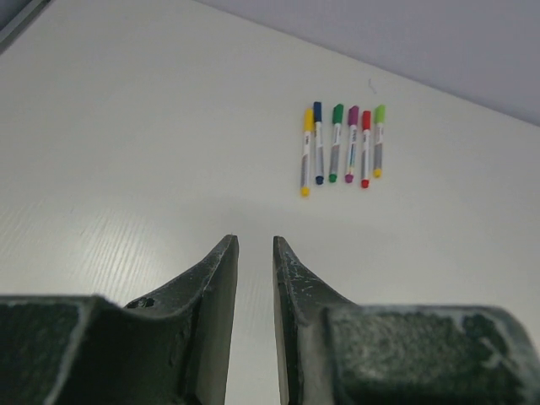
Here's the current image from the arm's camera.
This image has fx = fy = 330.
Is the magenta cap at [353, 111] to your left, gripper-wise?
no
Robot, how far forward along the gripper's pointing direction is the magenta cap at [353, 111] from your fingertips (m)? Number only.
0.342
